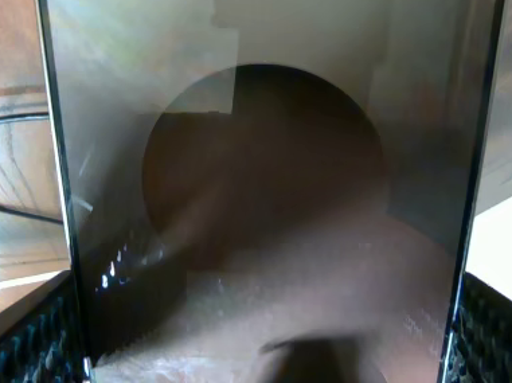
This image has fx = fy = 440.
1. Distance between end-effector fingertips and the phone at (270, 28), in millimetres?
57
